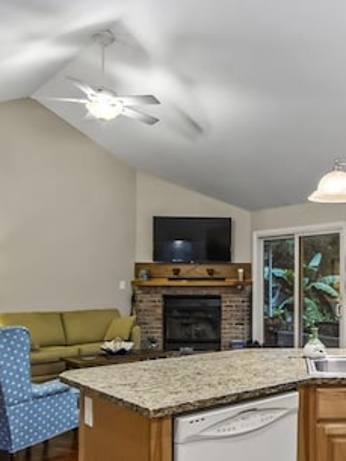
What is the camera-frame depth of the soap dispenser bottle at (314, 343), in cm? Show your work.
Edge pixels: (314, 325), (314, 358)
True size parallel to the image plane ≈ 17.6 cm
Size in pixels = 358 − 325 = 33 px
Focal length ≈ 510 px
Distance from the camera = focal length × true size ÷ size in pixels = 510 × 17.6 ÷ 33 = 272.0 cm
